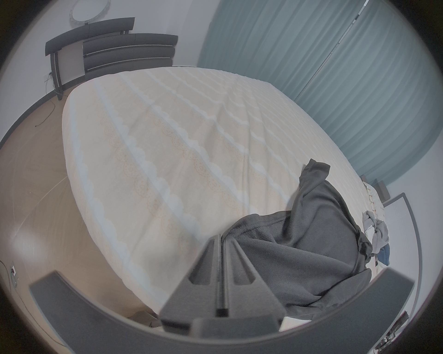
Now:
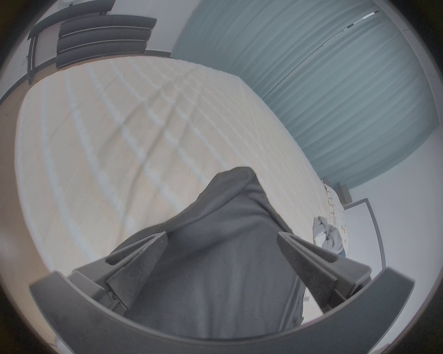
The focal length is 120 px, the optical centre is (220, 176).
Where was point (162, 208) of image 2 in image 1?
[274, 197]
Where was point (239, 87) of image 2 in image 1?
[275, 93]
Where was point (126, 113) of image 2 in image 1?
[212, 113]
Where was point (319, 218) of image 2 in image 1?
[367, 212]
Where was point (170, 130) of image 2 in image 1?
[253, 130]
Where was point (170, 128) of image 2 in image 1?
[253, 128]
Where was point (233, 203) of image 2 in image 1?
[316, 193]
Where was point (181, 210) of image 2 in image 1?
[286, 199]
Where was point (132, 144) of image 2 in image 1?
[231, 140]
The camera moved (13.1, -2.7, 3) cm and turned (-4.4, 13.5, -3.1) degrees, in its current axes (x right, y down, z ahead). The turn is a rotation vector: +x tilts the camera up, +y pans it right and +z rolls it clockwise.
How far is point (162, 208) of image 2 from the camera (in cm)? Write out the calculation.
Same point in image 1: (274, 197)
Lens distortion: too large to triangulate
Estimated depth ≈ 17.2 cm
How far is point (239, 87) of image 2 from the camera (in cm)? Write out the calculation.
Same point in image 1: (275, 93)
Lens distortion: too large to triangulate
Estimated depth ≈ 73.3 cm
